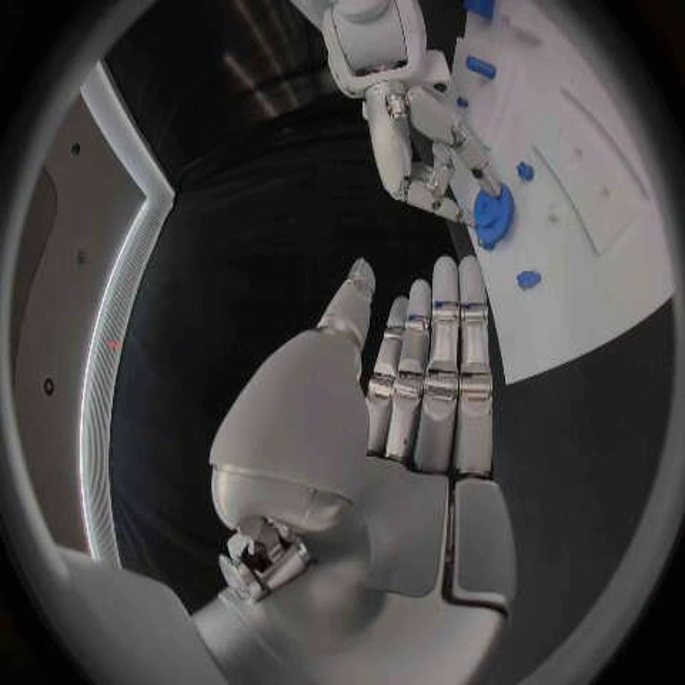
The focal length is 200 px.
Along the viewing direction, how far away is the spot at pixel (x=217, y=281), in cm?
75.9 centimeters.
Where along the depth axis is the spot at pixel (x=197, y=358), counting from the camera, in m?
0.633 meters.
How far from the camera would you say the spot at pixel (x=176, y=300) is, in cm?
72.9 centimeters.
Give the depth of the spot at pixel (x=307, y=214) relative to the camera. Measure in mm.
849 millimeters.
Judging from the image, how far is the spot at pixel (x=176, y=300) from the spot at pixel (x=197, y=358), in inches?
13.7 inches.
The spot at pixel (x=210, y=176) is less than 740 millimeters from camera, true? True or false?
False.
